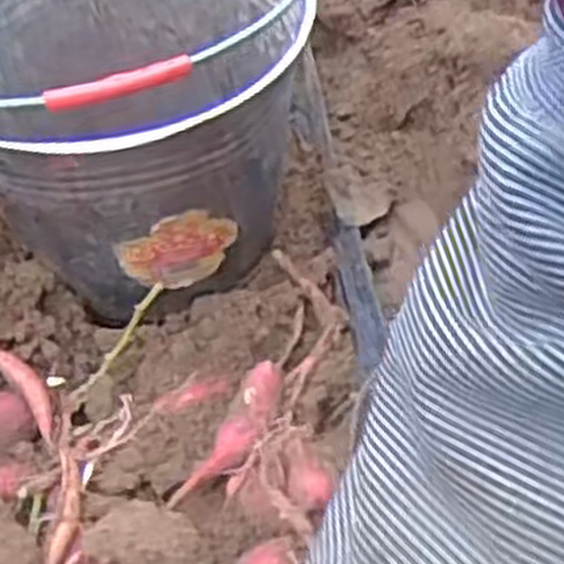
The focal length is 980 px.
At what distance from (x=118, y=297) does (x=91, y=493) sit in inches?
8.34

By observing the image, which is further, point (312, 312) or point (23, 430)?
point (312, 312)

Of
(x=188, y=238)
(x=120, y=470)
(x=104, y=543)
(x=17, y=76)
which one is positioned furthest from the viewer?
(x=17, y=76)

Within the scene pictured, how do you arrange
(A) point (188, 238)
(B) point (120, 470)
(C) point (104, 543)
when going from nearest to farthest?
(C) point (104, 543) → (B) point (120, 470) → (A) point (188, 238)

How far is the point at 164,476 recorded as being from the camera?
0.700 m

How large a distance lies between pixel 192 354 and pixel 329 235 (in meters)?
0.177

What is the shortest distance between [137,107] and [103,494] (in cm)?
26.7

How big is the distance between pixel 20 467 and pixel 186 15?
43.7 centimetres

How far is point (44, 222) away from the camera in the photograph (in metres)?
0.750

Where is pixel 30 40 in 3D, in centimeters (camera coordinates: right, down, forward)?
(-23.1, -22.2, 88.6)

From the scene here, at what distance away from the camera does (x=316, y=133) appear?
1.032m

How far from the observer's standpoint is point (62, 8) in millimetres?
888

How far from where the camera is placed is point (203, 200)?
0.747 metres

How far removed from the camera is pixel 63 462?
695 millimetres

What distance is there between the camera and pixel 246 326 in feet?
2.646

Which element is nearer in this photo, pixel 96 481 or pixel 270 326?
pixel 96 481

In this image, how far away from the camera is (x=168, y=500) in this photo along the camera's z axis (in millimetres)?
696

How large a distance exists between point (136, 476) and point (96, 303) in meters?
0.223

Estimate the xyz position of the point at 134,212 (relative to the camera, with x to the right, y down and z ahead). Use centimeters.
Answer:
(-11.0, -5.2, 72.9)

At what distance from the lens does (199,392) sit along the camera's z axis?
76.7 centimetres

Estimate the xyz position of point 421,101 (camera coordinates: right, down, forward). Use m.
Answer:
(0.125, -0.162, 0.883)

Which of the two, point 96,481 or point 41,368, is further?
point 41,368

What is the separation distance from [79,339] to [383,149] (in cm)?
32.5
